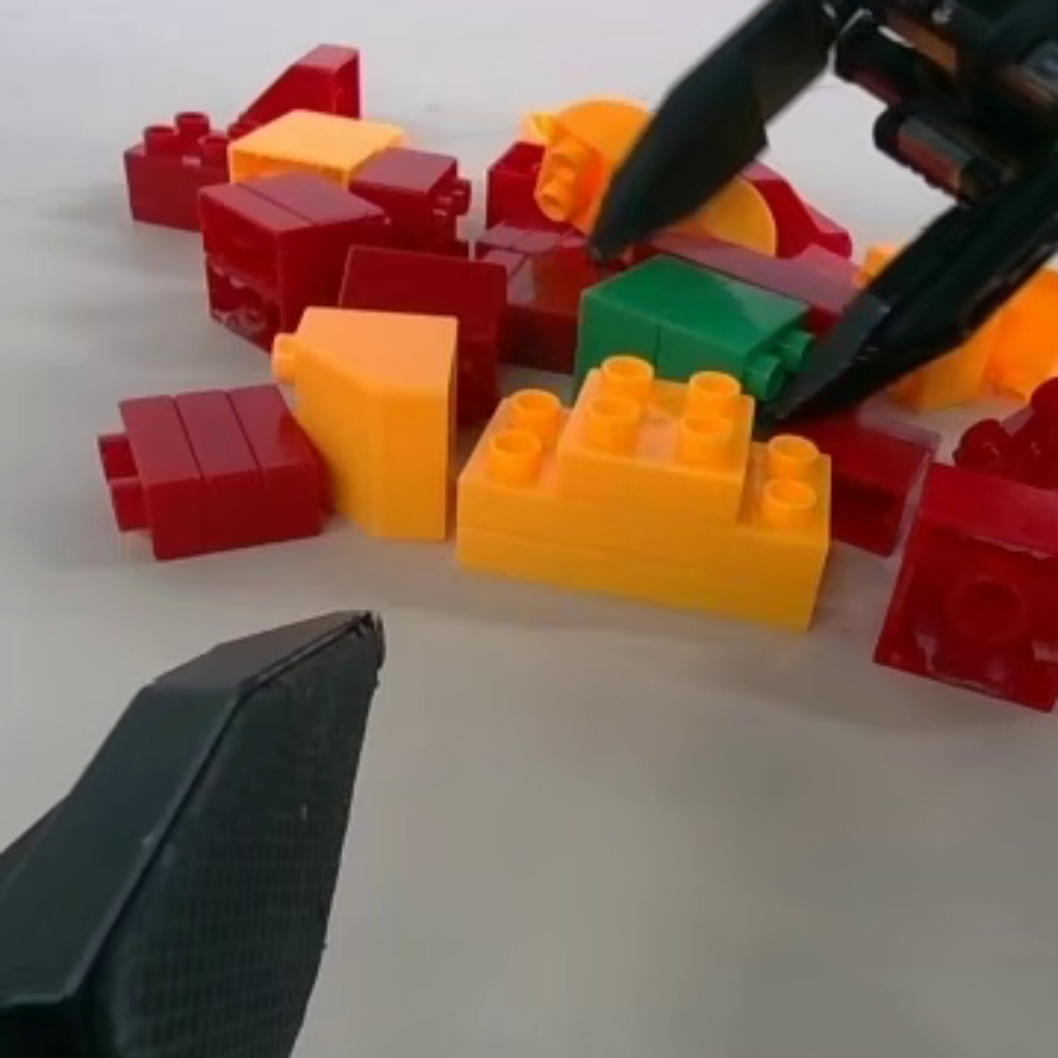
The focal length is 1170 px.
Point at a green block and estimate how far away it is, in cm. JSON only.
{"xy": [688, 328], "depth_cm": 22.4}
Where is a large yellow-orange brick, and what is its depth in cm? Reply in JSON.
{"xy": [646, 487], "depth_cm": 19.5}
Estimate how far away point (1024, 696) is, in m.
0.198
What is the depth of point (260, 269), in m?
0.245
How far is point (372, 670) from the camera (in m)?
0.100
